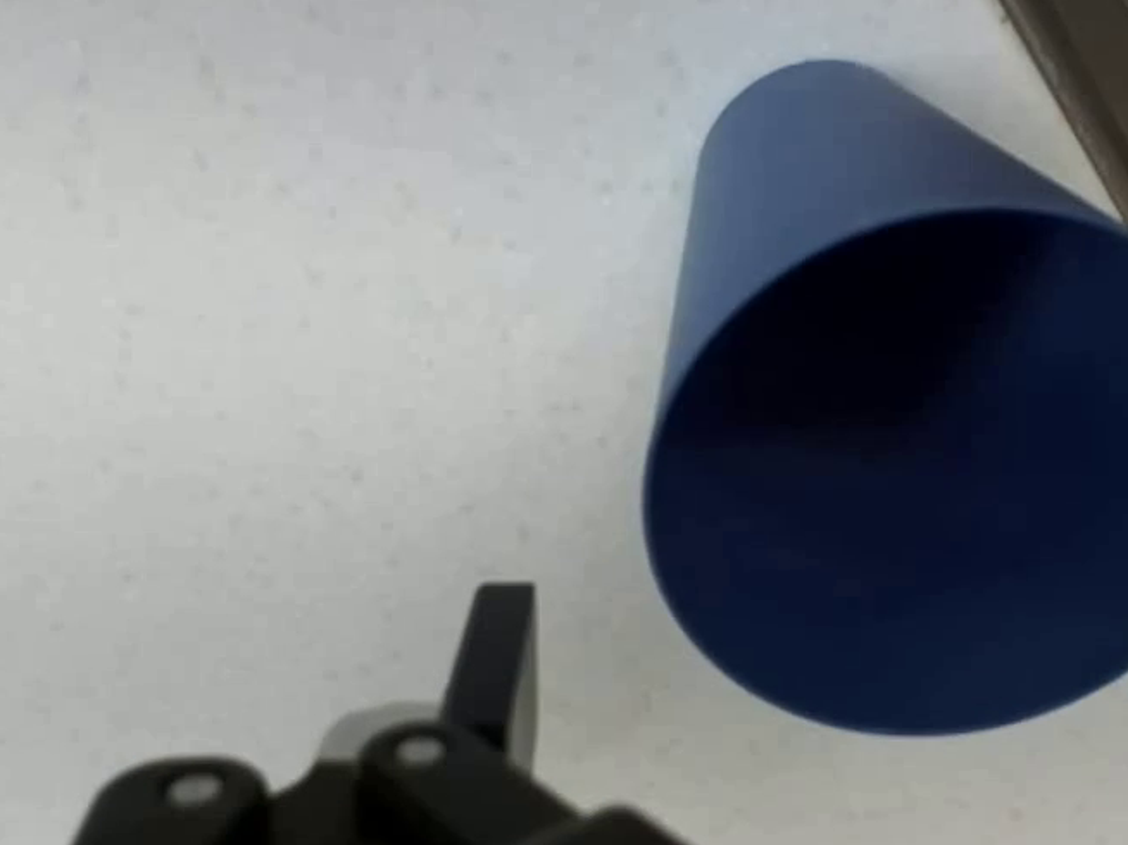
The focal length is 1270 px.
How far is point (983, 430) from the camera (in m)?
0.255
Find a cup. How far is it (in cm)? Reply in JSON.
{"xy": [951, 495], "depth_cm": 25.1}
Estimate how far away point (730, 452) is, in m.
0.247
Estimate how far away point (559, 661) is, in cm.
38.7
